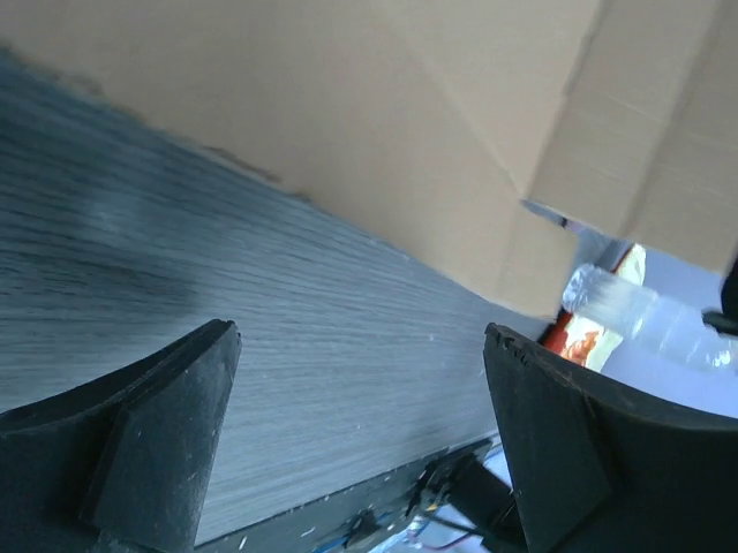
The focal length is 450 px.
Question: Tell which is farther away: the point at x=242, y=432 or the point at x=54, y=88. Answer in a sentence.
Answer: Checking the point at x=242, y=432 against the point at x=54, y=88, the farther from the camera turns out to be the point at x=242, y=432.

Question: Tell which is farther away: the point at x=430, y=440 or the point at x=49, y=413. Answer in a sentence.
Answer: Checking the point at x=430, y=440 against the point at x=49, y=413, the farther from the camera turns out to be the point at x=430, y=440.

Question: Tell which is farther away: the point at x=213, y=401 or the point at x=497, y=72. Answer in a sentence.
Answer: Checking the point at x=213, y=401 against the point at x=497, y=72, the farther from the camera turns out to be the point at x=497, y=72.

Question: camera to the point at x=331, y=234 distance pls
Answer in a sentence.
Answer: Relative to the camera, the point at x=331, y=234 sits at a depth of 19.0 cm.

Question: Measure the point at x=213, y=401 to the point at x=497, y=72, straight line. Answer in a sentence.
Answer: The distance of the point at x=213, y=401 from the point at x=497, y=72 is about 18.9 cm.

